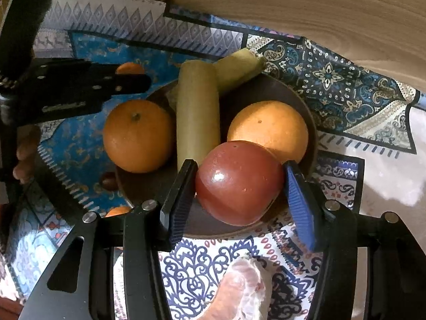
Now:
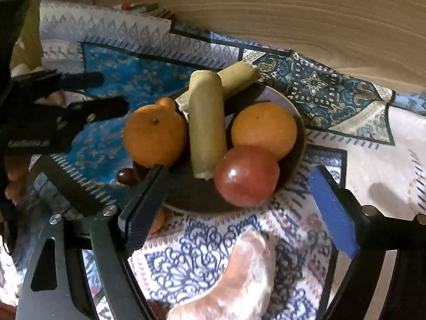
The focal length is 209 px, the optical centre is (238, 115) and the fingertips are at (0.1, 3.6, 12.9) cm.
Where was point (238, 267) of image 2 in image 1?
[227, 299]
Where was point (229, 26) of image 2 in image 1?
[232, 8]
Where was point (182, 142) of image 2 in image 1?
[168, 142]
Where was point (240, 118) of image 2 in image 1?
[240, 114]
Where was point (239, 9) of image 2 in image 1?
out of view
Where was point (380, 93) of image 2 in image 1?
[402, 92]
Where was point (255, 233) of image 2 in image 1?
[249, 261]
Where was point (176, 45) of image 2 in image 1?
[171, 30]
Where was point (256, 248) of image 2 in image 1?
[249, 280]
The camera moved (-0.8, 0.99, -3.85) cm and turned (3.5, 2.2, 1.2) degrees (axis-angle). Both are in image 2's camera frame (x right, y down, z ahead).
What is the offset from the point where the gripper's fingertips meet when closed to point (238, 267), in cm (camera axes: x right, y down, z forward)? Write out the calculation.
In image 1: (227, 299)
Lens distortion: too large to triangulate
Depth ≈ 12.4 cm
Right of the camera ≈ 0.0 cm
Down from the camera ≈ 11.2 cm
From the fingertips = (right, down, depth) − fingertips = (0.0, 11.2, 12.4) − (0.1, 3.6, 12.9) = (-0.1, 7.6, -0.5) cm
Between the fingers? no
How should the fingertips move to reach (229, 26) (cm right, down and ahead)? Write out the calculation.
In image 1: (232, 8)
Lens distortion: too large to triangulate
Depth ≈ 31.0 cm
Right of the camera ≈ -1.4 cm
Down from the camera ≈ -14.0 cm
From the fingertips = (right, down, depth) − fingertips = (-1.4, -14.0, 31.0) − (0.1, 3.6, 12.9) = (-1.5, -17.6, 18.1) cm
Between the fingers? no
